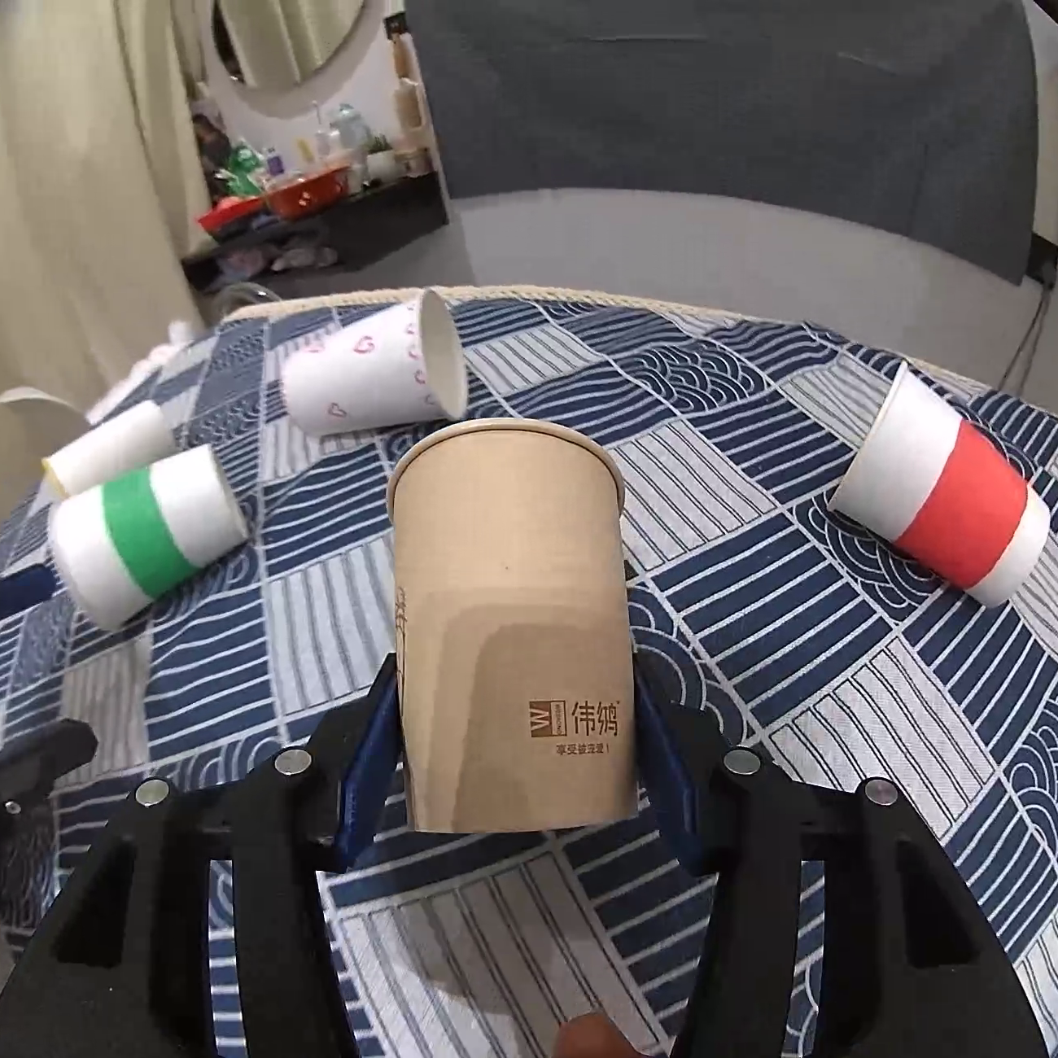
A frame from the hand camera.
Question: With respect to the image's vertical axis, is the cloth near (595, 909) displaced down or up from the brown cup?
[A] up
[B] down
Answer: B

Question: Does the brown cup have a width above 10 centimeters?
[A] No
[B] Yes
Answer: A

